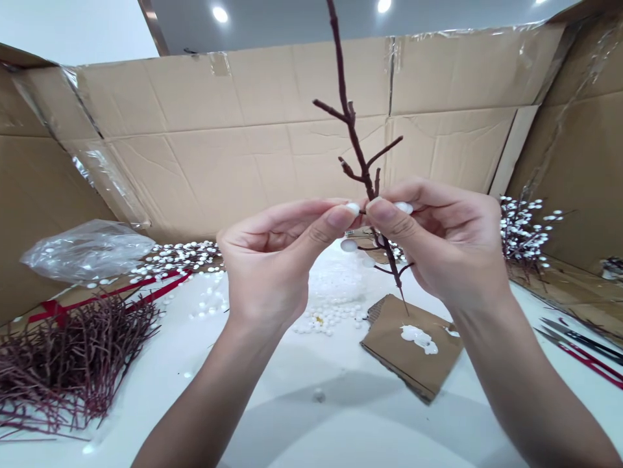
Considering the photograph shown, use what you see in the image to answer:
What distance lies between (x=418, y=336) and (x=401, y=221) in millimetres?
316

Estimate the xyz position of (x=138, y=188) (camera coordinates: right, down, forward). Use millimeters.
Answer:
(-490, -171, 619)

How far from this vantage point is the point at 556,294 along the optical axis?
0.372 meters

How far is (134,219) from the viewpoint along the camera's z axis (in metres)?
0.661

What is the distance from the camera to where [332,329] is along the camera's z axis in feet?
1.161

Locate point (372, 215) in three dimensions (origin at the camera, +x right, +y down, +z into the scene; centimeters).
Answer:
(3.2, -1.3, 10.6)

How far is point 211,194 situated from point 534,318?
0.806 m

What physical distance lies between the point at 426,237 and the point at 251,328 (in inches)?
4.45

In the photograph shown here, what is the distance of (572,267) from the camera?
44.1cm

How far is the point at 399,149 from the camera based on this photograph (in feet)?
1.760

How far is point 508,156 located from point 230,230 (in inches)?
29.91

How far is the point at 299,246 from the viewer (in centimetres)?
11.0

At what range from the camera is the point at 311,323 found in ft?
1.202

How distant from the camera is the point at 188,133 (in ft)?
1.749

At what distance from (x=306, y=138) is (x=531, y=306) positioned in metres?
0.660

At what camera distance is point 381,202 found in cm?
10.4

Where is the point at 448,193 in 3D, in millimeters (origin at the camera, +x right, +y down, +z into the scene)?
(72, -28, 105)
